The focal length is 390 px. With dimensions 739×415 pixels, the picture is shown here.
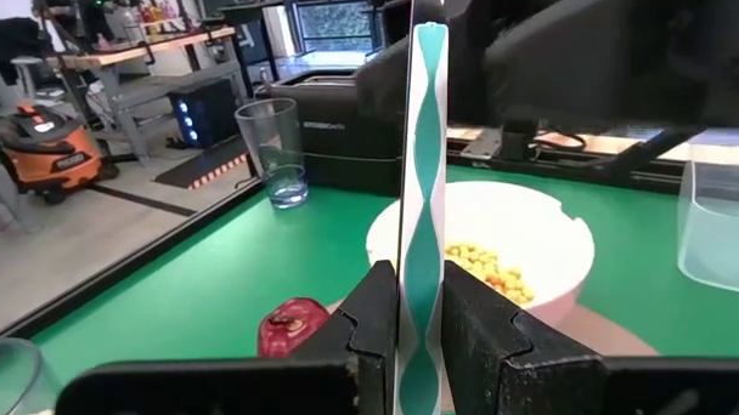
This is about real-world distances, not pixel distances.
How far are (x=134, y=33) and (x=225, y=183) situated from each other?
1548mm

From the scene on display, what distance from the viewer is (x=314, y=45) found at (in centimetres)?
520.2

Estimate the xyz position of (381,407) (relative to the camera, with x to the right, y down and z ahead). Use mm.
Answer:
(2, 32, 62)

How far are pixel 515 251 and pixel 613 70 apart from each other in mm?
321

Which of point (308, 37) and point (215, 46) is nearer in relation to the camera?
point (215, 46)

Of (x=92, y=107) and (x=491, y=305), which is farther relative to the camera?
(x=92, y=107)

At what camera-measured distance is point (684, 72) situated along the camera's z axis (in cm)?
10.2

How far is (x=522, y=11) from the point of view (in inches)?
5.74

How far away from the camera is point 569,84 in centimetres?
8.8

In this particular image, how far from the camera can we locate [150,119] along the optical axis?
3.548 meters

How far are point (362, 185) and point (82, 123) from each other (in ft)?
11.121

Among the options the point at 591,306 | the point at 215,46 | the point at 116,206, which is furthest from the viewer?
the point at 215,46

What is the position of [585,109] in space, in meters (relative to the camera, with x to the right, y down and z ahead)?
(0.051, -0.023, 0.091)

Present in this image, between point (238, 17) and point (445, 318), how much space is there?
14.691 ft

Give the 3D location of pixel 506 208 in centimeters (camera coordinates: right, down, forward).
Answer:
(13.9, 0.1, 39.4)

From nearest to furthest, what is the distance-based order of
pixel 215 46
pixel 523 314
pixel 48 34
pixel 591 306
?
pixel 523 314 < pixel 591 306 < pixel 48 34 < pixel 215 46

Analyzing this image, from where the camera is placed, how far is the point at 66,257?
2.190 meters

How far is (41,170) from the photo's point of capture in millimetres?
2763

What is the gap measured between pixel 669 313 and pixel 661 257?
0.280ft

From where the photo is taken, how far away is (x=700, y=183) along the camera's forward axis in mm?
485

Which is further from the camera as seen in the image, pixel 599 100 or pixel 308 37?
pixel 308 37

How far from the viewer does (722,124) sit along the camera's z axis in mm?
103

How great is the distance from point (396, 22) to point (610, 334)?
1.039 ft
